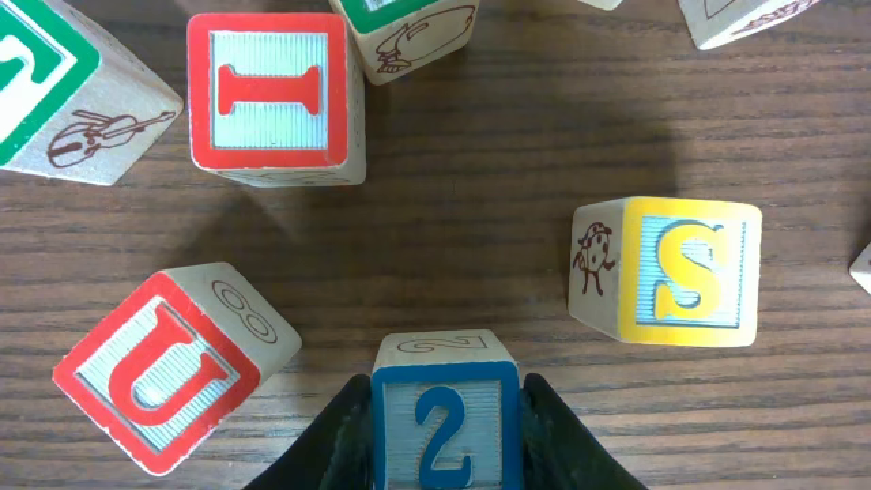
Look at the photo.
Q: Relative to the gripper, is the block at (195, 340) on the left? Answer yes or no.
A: yes
